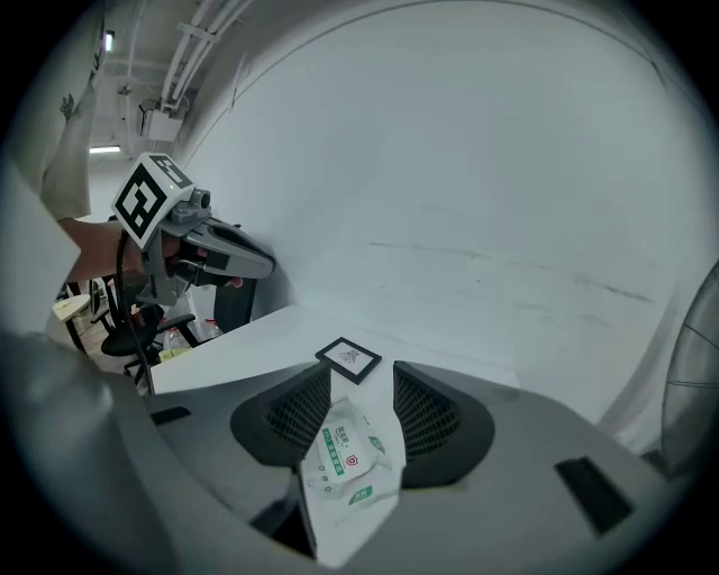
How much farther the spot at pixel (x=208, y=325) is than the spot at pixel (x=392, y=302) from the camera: 0.559 metres.
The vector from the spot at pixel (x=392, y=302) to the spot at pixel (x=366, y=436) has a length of 0.375 metres.
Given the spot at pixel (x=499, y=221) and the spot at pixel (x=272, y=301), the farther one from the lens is the spot at pixel (x=272, y=301).
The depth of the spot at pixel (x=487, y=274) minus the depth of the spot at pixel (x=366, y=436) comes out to 0.156 metres.
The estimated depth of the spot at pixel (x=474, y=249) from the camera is 0.384 metres.
